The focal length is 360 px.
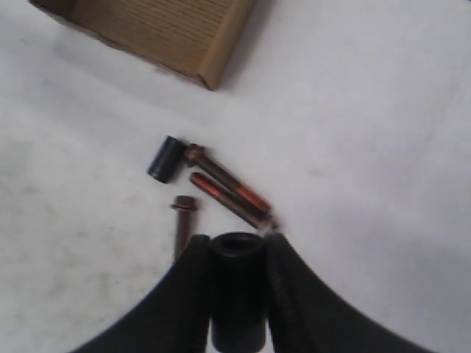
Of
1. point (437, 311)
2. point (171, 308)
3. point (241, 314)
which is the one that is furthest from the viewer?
point (437, 311)

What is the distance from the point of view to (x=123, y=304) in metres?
0.28

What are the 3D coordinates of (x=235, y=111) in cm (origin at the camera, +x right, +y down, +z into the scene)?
(0.0, -3.8, 27.9)

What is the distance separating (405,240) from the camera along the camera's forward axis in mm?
249

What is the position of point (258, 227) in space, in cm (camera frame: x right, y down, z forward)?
(1.6, 4.8, 25.7)

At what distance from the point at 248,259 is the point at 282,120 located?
182mm

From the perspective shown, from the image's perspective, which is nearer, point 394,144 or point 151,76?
point 394,144

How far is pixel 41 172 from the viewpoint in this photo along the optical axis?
0.995 ft

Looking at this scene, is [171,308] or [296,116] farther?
[296,116]

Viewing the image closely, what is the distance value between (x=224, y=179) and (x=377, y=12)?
0.17 m

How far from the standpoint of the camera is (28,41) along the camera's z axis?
0.32 m

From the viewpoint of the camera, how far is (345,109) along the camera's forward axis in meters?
0.27

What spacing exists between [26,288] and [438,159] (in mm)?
332

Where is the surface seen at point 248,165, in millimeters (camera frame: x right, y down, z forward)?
(10, 5, 273)

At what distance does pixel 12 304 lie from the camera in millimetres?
298

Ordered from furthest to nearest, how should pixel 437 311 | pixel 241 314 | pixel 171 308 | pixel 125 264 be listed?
pixel 125 264, pixel 437 311, pixel 241 314, pixel 171 308

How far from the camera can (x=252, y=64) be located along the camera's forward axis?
0.28 metres

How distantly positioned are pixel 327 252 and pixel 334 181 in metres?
0.05

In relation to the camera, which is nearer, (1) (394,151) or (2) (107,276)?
(1) (394,151)

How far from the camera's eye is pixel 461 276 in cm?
24.1

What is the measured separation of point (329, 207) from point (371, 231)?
0.107 feet

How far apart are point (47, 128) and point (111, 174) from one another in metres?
0.07

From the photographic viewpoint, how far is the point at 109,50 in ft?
0.99
